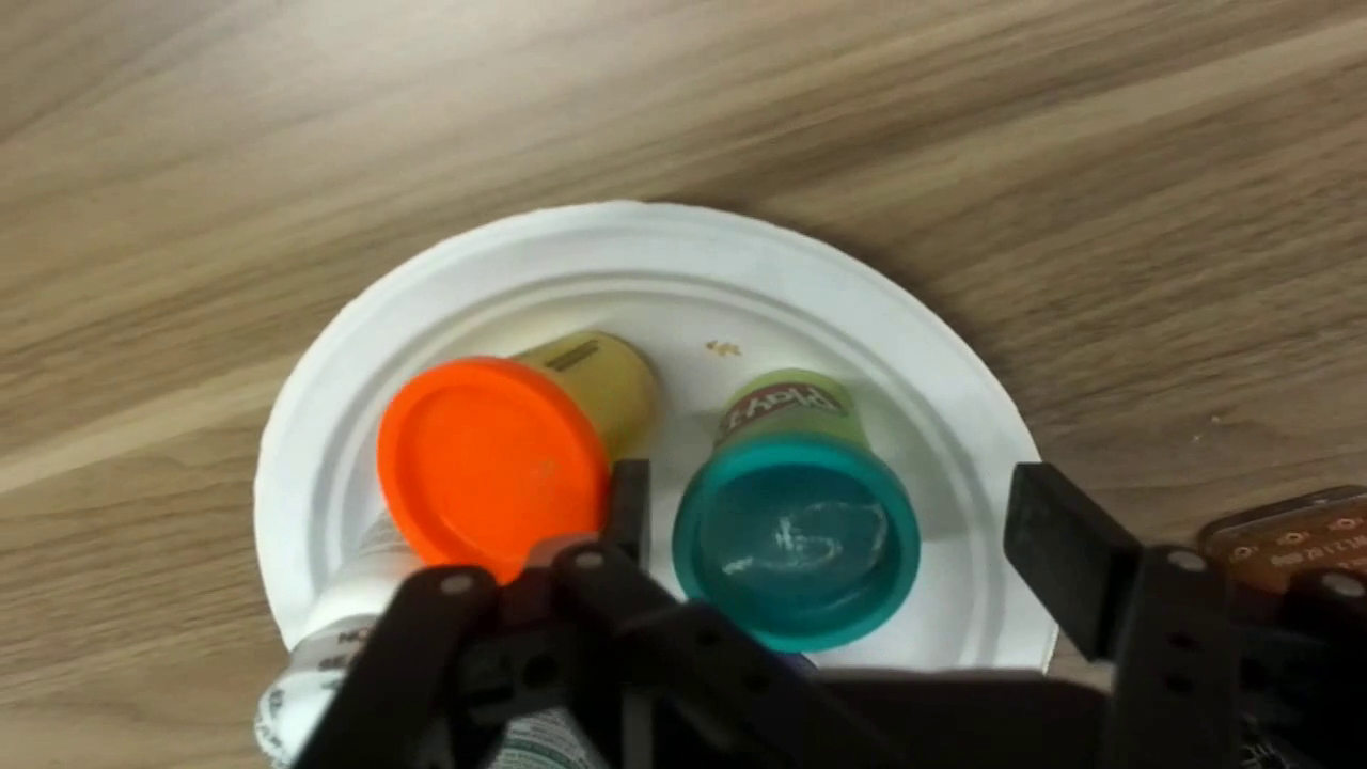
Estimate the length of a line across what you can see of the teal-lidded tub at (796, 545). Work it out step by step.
Actual size ≈ 4.8 cm
Opposite edges: (705, 462), (915, 574)
Size in the image = √((915 - 705)² + (574 - 462)²) = 238 px
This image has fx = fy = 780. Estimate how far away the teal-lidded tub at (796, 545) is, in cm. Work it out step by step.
Depth = focal length · actual size / size in the image = 780 · 4.8 / 238 = 15.7 cm
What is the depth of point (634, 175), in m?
0.189
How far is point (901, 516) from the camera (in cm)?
15.3
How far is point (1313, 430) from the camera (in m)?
0.197
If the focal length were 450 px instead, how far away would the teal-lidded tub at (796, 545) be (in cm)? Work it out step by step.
Depth = focal length · actual size / size in the image = 450 · 4.8 / 238 = 9.1 cm
